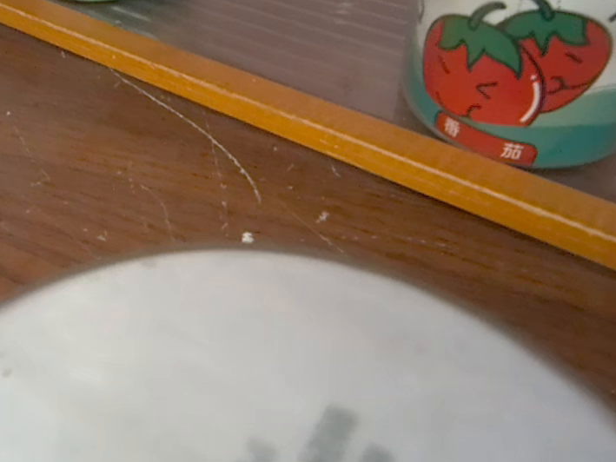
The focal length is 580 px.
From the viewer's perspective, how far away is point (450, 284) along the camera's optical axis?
0.199 metres

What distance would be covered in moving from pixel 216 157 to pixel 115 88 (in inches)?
2.59

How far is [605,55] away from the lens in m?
0.179

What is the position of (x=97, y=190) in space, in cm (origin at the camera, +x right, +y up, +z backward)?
(-8.5, 1.5, -22.3)

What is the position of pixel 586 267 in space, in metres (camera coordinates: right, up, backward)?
(0.084, -0.010, -0.203)

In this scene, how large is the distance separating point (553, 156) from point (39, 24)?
0.214m

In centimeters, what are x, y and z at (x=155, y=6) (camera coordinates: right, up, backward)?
(-7.5, 10.2, -27.5)

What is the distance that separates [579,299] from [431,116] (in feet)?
0.235

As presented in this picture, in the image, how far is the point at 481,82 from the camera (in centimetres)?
19.3

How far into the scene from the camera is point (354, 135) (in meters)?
0.206

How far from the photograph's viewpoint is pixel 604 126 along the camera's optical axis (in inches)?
7.88

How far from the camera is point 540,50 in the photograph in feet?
0.583

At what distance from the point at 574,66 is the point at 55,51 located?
22.4cm

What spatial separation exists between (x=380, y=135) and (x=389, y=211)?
26 mm

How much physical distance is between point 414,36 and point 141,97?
0.118m

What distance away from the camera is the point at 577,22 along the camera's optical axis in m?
0.170

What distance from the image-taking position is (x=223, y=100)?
0.224 metres

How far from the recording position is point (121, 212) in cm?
21.7
